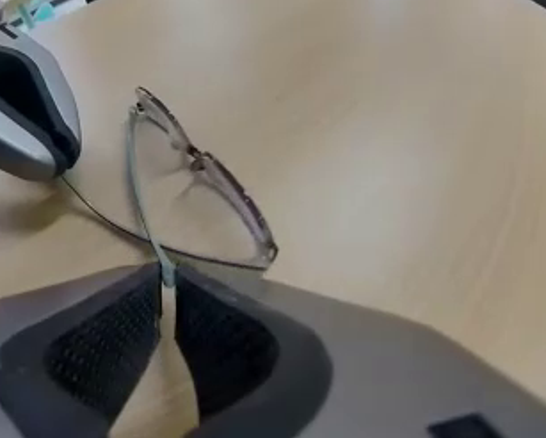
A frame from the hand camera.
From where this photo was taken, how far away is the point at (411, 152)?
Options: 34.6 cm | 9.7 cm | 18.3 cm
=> 18.3 cm
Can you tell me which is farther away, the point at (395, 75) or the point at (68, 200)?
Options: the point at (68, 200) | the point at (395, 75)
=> the point at (395, 75)
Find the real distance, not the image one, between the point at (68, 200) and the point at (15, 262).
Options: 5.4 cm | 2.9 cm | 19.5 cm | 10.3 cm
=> 5.4 cm
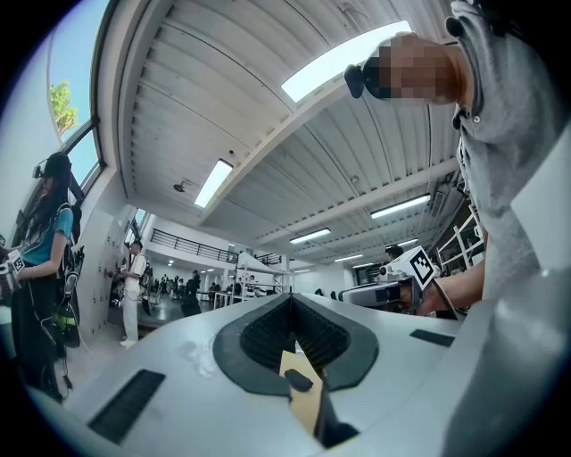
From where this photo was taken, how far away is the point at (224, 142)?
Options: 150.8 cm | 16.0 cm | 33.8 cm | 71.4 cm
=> 150.8 cm
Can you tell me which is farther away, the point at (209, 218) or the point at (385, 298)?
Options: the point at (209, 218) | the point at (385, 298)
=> the point at (209, 218)
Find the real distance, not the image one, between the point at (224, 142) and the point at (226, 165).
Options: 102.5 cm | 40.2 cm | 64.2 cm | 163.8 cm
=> 40.2 cm
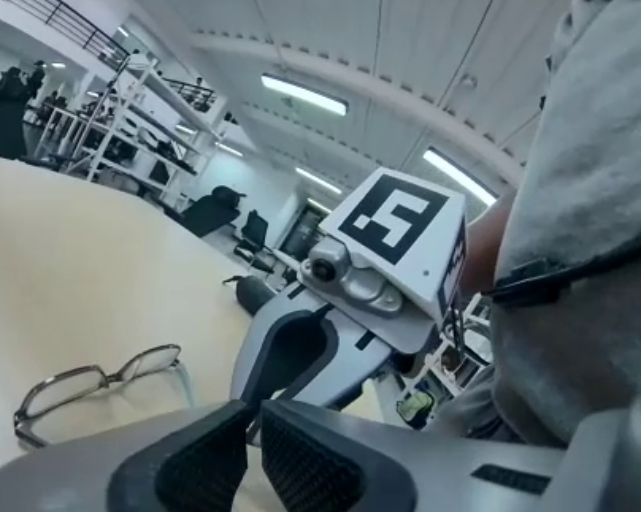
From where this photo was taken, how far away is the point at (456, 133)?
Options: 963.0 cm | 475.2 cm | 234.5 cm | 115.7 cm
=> 234.5 cm
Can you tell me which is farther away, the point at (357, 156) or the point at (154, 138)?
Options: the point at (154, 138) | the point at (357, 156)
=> the point at (357, 156)
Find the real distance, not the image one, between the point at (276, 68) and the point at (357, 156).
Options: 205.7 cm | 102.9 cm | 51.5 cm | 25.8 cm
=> 205.7 cm
